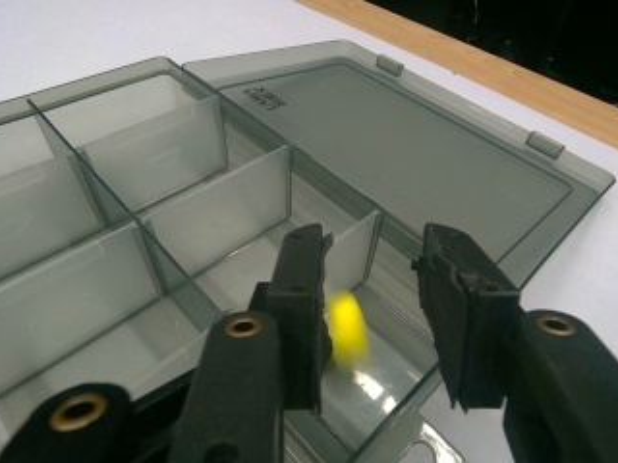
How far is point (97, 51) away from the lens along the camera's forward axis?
0.306m

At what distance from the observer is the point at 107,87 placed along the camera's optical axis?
0.660ft

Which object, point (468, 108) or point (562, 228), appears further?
point (468, 108)

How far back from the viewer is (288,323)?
7.4cm

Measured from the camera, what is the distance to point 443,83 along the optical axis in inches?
11.41

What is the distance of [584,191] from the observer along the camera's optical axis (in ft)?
0.682

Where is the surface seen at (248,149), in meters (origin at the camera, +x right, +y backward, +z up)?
(-0.028, -0.198, 0.038)

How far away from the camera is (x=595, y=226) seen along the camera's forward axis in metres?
0.201

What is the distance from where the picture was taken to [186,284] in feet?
0.433

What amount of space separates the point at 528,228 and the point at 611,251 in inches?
1.63

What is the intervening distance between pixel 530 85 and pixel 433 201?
8.12 inches

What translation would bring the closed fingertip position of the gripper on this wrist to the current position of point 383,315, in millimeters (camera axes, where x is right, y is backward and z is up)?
(13, -52, -26)

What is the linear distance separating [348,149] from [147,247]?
124 mm

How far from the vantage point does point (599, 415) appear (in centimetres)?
4.9

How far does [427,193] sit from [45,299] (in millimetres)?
164

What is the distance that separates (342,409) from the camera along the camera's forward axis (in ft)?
0.460

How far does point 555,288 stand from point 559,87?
0.238 meters

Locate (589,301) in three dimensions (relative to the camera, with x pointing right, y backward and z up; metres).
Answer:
(0.120, -0.171, -0.030)

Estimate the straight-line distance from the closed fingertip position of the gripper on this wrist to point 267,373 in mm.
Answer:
59

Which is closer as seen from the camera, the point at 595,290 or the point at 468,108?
the point at 595,290

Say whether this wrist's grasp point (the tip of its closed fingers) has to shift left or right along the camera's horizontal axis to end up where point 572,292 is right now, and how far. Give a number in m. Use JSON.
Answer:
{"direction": "right", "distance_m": 0.098}

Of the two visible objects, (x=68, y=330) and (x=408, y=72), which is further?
(x=408, y=72)

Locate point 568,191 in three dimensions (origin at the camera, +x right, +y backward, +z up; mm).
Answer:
(135, -208, 21)

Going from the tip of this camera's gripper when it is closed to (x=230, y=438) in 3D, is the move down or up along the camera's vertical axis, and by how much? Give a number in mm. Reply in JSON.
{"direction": "down", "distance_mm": 17}

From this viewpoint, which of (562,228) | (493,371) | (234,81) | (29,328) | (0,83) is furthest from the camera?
(0,83)

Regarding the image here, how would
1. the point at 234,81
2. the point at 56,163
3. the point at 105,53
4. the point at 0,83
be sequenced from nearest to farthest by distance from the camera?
the point at 56,163
the point at 234,81
the point at 0,83
the point at 105,53

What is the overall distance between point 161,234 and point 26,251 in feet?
0.215
